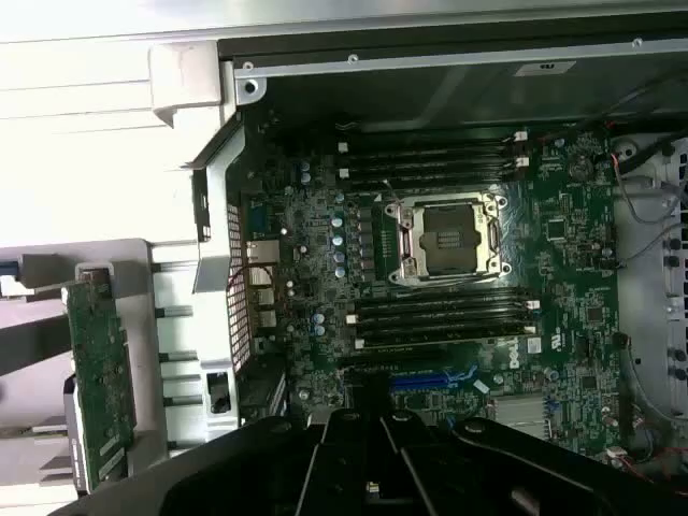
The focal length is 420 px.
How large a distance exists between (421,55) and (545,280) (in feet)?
0.764

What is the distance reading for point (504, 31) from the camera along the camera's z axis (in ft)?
0.659

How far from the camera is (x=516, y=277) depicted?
35.5 cm

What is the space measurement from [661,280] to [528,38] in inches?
11.18

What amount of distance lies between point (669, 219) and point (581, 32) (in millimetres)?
243

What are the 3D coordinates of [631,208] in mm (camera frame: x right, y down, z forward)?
(232, -45, 337)

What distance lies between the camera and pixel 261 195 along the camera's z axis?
347 millimetres

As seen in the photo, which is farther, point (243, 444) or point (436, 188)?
point (436, 188)

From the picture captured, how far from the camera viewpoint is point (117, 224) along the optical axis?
0.367 meters

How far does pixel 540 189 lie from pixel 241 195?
9.63 inches

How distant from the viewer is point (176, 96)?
0.200 m

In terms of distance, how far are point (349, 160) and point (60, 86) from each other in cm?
26.1

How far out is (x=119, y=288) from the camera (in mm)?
331

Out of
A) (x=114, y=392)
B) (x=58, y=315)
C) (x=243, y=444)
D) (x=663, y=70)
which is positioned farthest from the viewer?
(x=58, y=315)

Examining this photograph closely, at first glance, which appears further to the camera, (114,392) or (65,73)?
(65,73)

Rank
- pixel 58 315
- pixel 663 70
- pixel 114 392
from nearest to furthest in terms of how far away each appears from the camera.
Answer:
pixel 663 70, pixel 114 392, pixel 58 315

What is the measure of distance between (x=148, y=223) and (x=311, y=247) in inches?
5.71

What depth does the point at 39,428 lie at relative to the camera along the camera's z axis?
0.341 m

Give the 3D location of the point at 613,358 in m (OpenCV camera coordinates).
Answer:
(0.232, 0.082, 0.360)

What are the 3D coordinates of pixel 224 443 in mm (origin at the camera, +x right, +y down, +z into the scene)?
(-27, 41, 95)

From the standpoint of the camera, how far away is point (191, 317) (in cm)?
37.0

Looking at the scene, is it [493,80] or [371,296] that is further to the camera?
[371,296]

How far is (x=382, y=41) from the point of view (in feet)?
0.656
